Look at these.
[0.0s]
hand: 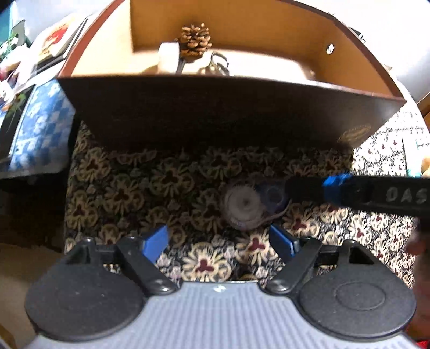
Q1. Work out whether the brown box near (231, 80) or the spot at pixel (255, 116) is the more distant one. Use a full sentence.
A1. As for the brown box near (231, 80) and the spot at pixel (255, 116), the farther away is the spot at pixel (255, 116).

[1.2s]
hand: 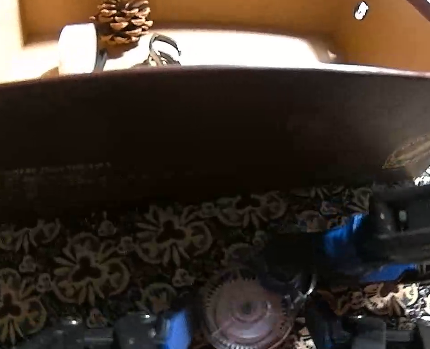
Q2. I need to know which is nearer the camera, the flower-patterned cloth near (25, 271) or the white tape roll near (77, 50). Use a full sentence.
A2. Comparing how far the flower-patterned cloth near (25, 271) and the white tape roll near (77, 50) are from the camera, the nearer is the flower-patterned cloth.

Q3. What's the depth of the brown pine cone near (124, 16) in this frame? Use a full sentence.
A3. The camera is separated from the brown pine cone near (124, 16) by 9.4 inches.

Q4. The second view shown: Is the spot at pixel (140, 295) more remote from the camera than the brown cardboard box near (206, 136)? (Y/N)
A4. Y

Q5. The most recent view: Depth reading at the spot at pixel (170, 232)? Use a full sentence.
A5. The range from the camera to the spot at pixel (170, 232) is 7.1 inches.

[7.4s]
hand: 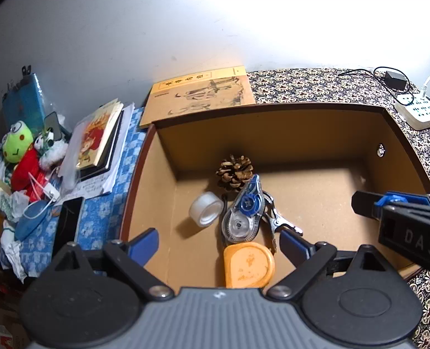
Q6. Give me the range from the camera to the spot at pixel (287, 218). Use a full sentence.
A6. The distance from the camera to the spot at pixel (287, 218) is 10.0 inches.

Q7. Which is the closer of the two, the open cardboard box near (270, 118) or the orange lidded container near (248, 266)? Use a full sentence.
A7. In this photo, of the open cardboard box near (270, 118) and the orange lidded container near (248, 266), the one closer to the camera is the orange lidded container.

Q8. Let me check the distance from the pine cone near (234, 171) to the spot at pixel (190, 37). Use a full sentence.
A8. The spot at pixel (190, 37) lies at a distance from the pine cone near (234, 171) of about 14.7 inches.

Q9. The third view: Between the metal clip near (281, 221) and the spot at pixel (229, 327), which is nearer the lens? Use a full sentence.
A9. Between the spot at pixel (229, 327) and the metal clip near (281, 221), the lens is nearest to the spot at pixel (229, 327).

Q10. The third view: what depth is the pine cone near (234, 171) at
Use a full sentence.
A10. Along the camera's viewing axis, the pine cone near (234, 171) is 10.8 inches out.

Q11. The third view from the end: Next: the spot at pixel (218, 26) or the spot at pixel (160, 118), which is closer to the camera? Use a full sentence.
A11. In the depth comparison of the spot at pixel (218, 26) and the spot at pixel (160, 118), the closer one is the spot at pixel (160, 118).

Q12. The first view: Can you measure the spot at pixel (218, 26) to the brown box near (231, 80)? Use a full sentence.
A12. The actual distance between the spot at pixel (218, 26) and the brown box near (231, 80) is close to 8.8 inches.

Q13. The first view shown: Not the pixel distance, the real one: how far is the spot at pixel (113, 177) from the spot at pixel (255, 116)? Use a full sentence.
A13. Between the spot at pixel (113, 177) and the spot at pixel (255, 116), the distance is 5.7 inches.

